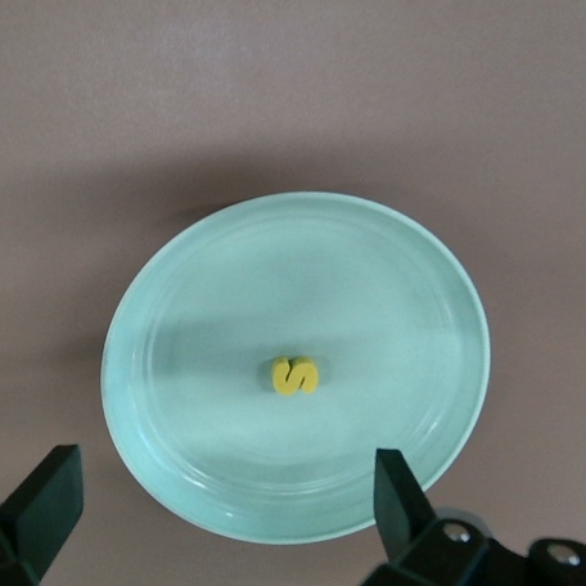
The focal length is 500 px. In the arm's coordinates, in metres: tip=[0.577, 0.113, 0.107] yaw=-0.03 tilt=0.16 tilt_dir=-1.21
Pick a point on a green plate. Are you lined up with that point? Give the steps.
Green plate: pixel (175, 342)
Spot straight below the gripper: (231, 340)
Error right in the picture ≈ -0.029 m
Error up in the picture ≈ 0.001 m
Picture right, in the arm's axes = (cos(yaw), sin(yaw)) = (cos(-0.03), sin(-0.03)) = (1.000, -0.030)
Picture up, in the arm's axes = (-sin(yaw), cos(yaw)) = (0.030, 1.000)
Move = error right · picture right + error up · picture up = -0.029 · (1.000, -0.030) + 0.001 · (0.030, 1.000) = (-0.029, 0.002) m
New position = tip + move = (0.577, 0.113) + (-0.029, 0.002) = (0.548, 0.115) m
Length of the move = √((-0.029)² + 0.002²) = 0.029 m
Lined up (within 0.02 m)? 0.029 ≥ 0.02, so no
